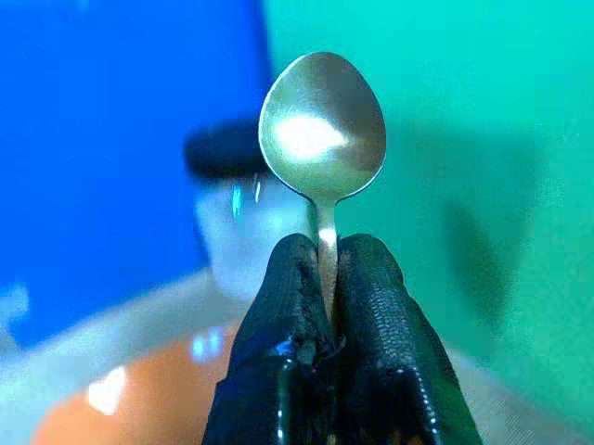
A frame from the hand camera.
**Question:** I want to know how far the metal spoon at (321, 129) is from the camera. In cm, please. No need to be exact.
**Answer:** roughly 12 cm

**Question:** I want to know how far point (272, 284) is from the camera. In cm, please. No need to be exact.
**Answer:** roughly 7 cm

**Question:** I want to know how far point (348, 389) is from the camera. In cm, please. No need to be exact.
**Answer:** roughly 6 cm

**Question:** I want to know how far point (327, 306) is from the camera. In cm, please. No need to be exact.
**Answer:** roughly 8 cm

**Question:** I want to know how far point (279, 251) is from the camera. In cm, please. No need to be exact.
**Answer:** roughly 9 cm

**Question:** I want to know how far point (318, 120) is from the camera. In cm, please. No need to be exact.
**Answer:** roughly 12 cm

